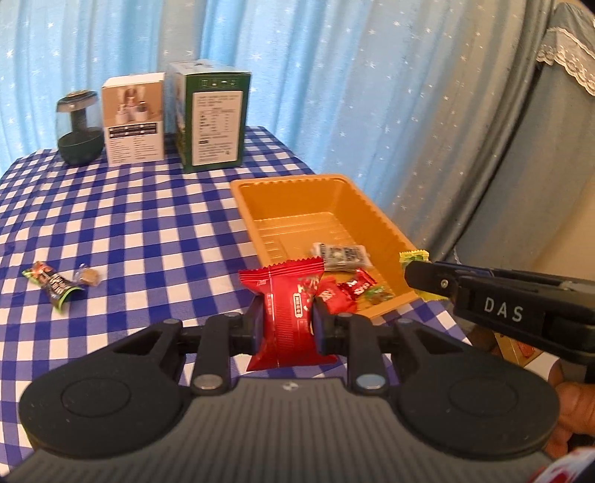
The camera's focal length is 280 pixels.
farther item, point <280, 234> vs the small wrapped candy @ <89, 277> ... point <280, 234>
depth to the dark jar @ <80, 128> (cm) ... 46.9
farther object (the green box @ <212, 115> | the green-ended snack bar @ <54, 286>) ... green box
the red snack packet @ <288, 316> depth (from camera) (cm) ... 13.6
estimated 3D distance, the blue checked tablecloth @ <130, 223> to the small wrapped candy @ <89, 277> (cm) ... 12.5
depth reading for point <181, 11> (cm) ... 49.0
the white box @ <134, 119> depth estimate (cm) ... 47.5
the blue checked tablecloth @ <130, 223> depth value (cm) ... 39.3
